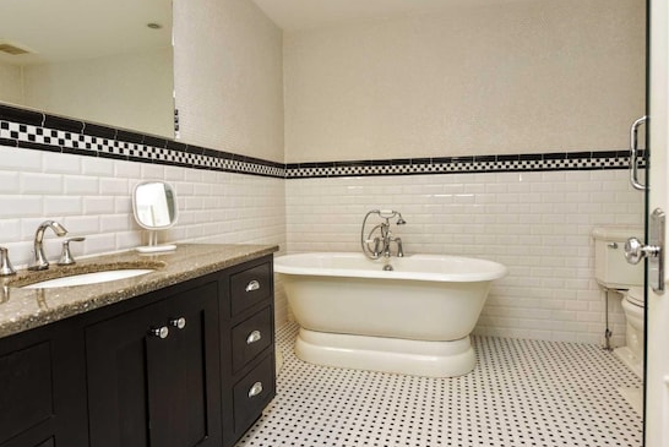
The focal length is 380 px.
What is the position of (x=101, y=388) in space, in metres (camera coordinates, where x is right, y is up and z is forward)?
(-0.61, -0.43, 1.03)

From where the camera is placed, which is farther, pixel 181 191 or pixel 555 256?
pixel 555 256

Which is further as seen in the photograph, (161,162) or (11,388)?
(161,162)

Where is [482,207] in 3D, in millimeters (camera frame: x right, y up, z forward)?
(1182, 129, 3043)

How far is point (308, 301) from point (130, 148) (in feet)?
4.61

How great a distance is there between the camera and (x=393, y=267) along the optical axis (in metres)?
3.00

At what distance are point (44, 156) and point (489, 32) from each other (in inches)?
118

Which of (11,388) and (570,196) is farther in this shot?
(570,196)

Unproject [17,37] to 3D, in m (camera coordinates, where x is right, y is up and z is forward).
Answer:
(-1.15, 0.68, 1.40)

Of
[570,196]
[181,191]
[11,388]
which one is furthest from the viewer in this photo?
[570,196]

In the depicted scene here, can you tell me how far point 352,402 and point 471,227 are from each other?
167 centimetres

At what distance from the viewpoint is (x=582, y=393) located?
2.15 meters

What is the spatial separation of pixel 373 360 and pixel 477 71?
7.59ft

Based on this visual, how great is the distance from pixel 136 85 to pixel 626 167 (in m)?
3.25

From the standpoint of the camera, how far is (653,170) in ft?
2.45

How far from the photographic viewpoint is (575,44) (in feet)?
9.11

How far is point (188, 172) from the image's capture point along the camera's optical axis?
2.23m

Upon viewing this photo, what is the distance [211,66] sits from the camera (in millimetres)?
2403

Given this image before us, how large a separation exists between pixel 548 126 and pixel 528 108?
0.20 metres

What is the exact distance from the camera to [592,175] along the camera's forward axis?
2.81 metres

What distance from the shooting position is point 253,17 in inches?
115

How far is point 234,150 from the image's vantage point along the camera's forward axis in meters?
2.70

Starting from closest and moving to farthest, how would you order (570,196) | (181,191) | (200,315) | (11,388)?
1. (11,388)
2. (200,315)
3. (181,191)
4. (570,196)
